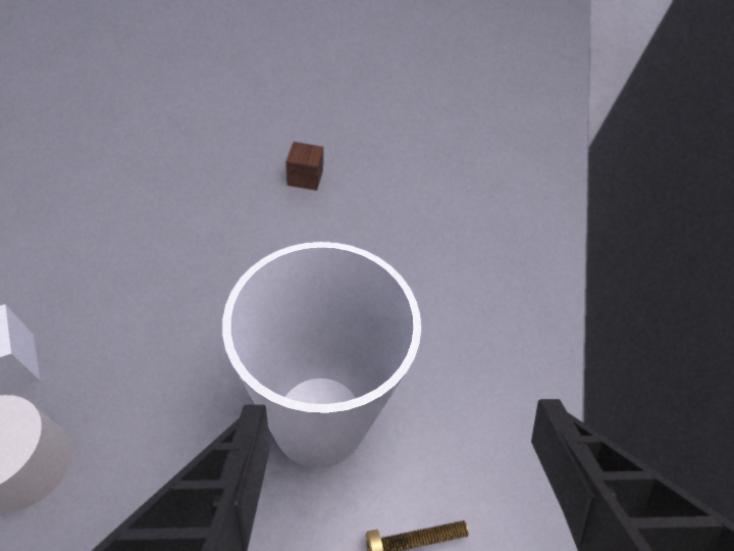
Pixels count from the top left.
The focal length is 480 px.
(1) Identify the one closer to the camera: the bolt near (416, 537) or the spot at pixel (116, 66).
Solution: Looks like the bolt near (416, 537).
(2) What's the camera's distance to the cylinder near (29, 454)?
Solution: I'd estimate 8.5 inches.
(3) Which is at a greater distance from the camera, the cup near (321, 345) or the spot at pixel (200, 73)?
Solution: The spot at pixel (200, 73) is the farther one.
(4) Can you measure the spot at pixel (200, 73) to the cylinder near (29, 454)?
Solution: 14.7 inches or so.
